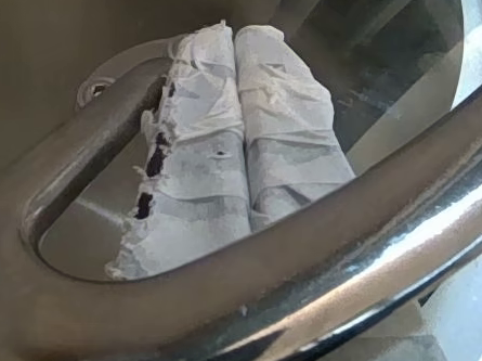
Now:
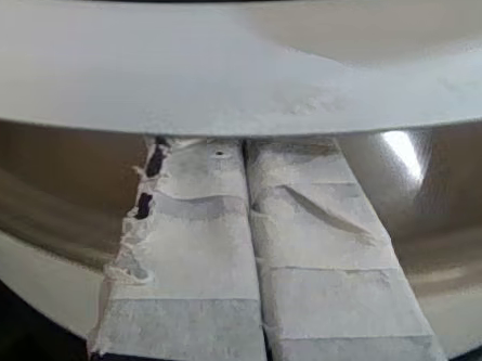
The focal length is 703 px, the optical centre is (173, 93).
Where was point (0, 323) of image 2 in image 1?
out of view
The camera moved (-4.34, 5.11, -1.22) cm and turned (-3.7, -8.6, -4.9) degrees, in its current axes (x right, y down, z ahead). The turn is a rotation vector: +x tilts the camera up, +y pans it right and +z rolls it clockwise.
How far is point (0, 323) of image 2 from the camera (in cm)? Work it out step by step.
Match in image 1: out of view, so can't triangulate
Depth: about 26.6 cm
